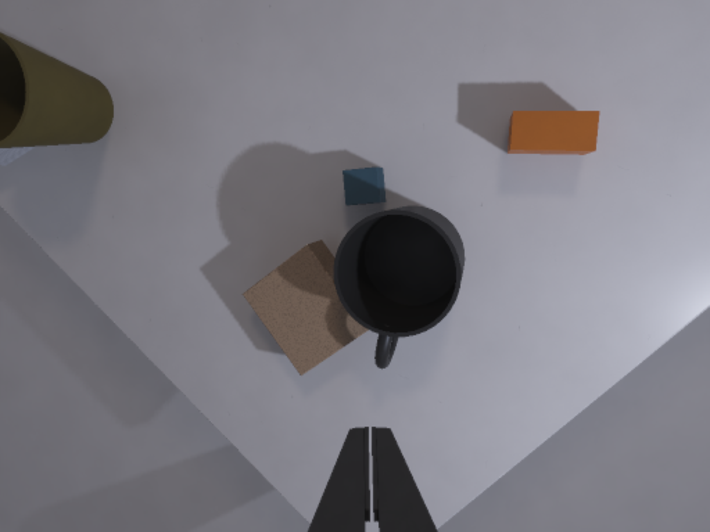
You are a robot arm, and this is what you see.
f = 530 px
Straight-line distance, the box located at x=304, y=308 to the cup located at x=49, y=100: 24.8cm.
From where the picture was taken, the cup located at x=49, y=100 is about 39.6cm away.
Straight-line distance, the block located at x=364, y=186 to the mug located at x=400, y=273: 8.0cm.
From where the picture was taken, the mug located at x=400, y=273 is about 43.6cm away.
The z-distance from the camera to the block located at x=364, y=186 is 40.9cm.
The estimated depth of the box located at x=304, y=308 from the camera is 42.0cm.
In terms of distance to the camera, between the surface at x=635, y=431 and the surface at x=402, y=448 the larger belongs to the surface at x=635, y=431.
